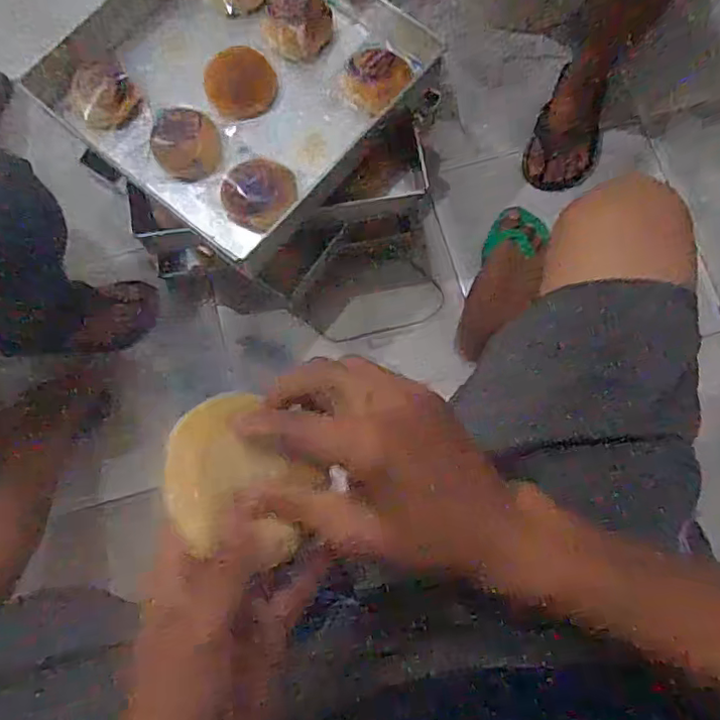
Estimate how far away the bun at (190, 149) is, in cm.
74.4
